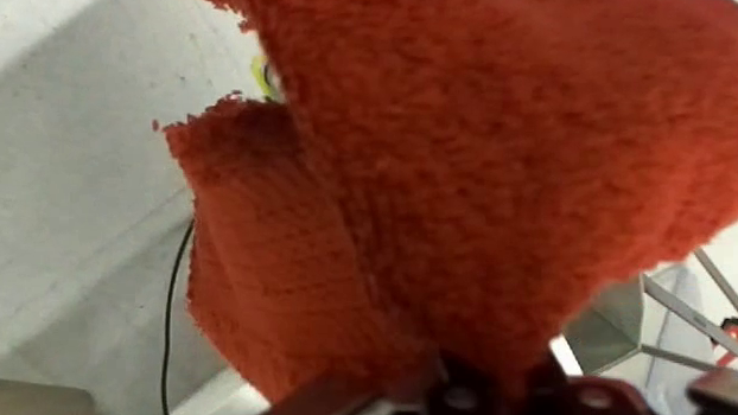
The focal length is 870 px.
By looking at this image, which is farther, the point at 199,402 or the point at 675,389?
the point at 675,389

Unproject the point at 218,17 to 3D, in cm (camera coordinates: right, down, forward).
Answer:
(-23.3, -29.4, 136.5)

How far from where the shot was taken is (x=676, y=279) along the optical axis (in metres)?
2.052

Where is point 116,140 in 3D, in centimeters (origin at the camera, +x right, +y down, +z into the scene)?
(-40.1, -10.6, 138.0)

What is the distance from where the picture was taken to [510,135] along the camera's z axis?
14.1 centimetres

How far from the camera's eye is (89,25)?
1.291 metres

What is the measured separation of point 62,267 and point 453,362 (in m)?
1.406

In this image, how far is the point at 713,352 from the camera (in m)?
1.930

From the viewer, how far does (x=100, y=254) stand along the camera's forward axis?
145.4 cm

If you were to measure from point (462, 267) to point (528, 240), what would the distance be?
0.44 inches

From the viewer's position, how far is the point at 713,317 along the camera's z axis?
2.166 meters

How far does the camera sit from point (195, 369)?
165.0cm

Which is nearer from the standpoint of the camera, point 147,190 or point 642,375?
point 147,190

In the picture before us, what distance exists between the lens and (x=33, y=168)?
1.346 meters

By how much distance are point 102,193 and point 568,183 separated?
1.356m

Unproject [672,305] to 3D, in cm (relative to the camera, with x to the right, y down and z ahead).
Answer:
(61.0, 19.9, 177.1)

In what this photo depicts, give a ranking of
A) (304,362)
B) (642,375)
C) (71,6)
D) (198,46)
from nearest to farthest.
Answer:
(304,362) → (71,6) → (198,46) → (642,375)

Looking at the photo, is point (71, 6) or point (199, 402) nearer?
point (71, 6)

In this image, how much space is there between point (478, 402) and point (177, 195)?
138.6 centimetres

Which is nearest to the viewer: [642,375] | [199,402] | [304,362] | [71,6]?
[304,362]

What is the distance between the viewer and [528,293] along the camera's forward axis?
13.6 cm
